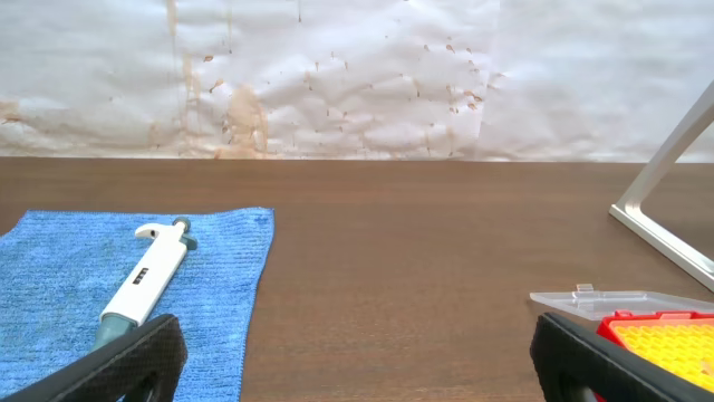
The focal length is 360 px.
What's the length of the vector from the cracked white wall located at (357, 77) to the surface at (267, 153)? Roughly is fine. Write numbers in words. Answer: eight inches
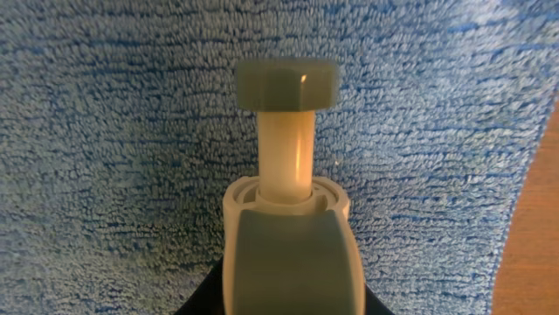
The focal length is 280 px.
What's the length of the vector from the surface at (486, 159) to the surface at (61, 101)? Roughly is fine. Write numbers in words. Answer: five inches
